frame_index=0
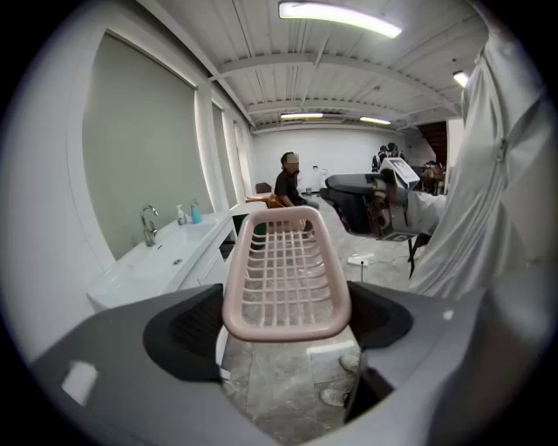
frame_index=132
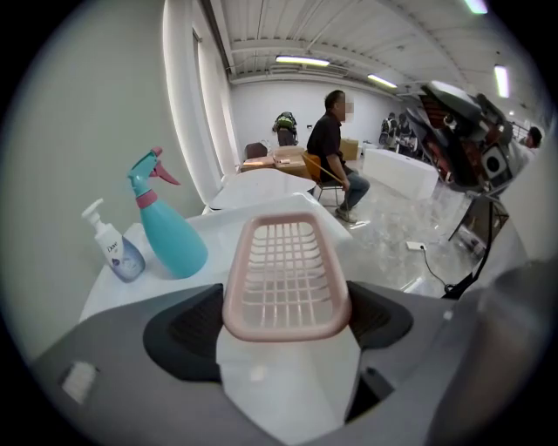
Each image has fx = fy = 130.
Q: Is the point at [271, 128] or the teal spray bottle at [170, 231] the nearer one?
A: The teal spray bottle at [170, 231]
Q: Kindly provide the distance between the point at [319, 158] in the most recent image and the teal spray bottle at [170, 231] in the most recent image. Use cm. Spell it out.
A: One hundred ten centimetres
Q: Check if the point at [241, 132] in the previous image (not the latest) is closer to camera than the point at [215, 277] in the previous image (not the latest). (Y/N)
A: N
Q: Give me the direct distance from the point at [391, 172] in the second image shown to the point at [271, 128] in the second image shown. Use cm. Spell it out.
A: Three hundred seventeen centimetres
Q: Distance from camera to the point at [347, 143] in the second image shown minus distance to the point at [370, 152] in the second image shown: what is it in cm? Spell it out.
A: One hundred eight centimetres
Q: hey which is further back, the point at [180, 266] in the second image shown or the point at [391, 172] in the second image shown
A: The point at [391, 172] in the second image shown
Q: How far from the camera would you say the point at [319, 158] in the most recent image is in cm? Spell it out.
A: Ninety-eight centimetres
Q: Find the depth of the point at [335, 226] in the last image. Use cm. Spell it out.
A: Twenty-three centimetres
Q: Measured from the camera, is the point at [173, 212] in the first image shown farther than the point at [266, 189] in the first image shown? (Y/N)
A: N
